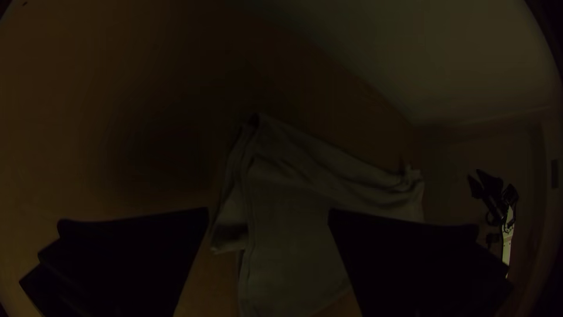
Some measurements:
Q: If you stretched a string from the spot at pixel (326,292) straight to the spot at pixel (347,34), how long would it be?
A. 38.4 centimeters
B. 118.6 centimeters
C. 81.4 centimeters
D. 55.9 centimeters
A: A
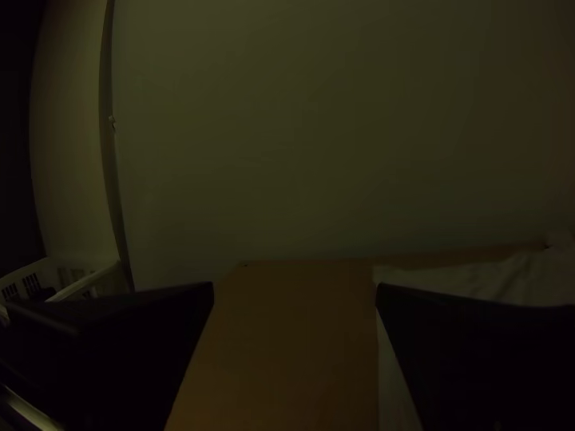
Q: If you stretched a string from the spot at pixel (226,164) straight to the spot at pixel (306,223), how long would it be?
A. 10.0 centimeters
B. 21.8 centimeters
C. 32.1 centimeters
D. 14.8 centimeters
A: B
